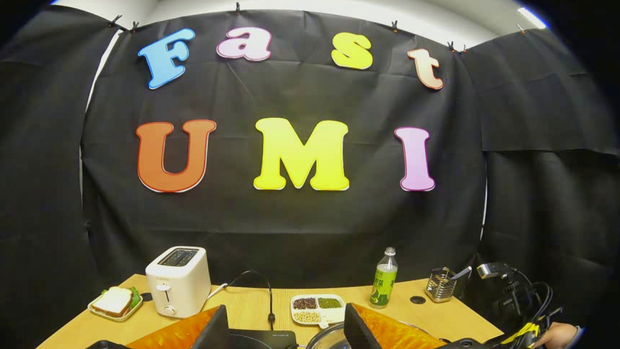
Between the surface at [130, 274] and the surface at [435, 188], the one more in the foreground is the surface at [130, 274].
As for the surface at [97, 157] and the surface at [384, 293], the farther away is the surface at [97, 157].
The distance from the camera to the surface at [268, 212] is 78.2 cm.
Measured from the camera, the surface at [193, 256] is 51.8 cm away.
The range from the camera to the surface at [282, 218] is 78.8 cm.
Taking depth into account, the surface at [130, 274] and the surface at [282, 218] are 65.7 cm apart.
